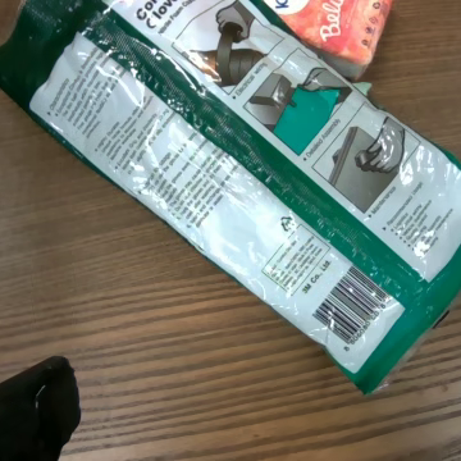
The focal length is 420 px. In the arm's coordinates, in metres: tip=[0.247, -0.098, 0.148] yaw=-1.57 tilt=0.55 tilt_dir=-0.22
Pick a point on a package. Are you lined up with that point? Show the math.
Package: at (341, 215)
Where the gripper would land: (241, 306)
Gap right in the image: about 0.051 m
Gap up in the image: about 0.052 m
Image right, in the arm's axes = (cos(yaw), sin(yaw)) = (cos(-1.57), sin(-1.57)) = (0.001, -1.000)
Image up, in the arm's axes = (-sin(yaw), cos(yaw)) = (1.000, 0.001)
Move = gap right * image right + gap up * image up = 0.051 * (0.001, -1.000) + 0.052 * (1.000, 0.001) = (0.052, -0.051) m
New position = tip + move = (0.247, -0.098) + (0.052, -0.051) = (0.299, -0.149) m
Length of the move = sqrt(0.052^2 + (-0.051)^2) = 0.073 m
Lined up (within 0.02 m)? 0.073 >= 0.02, so no
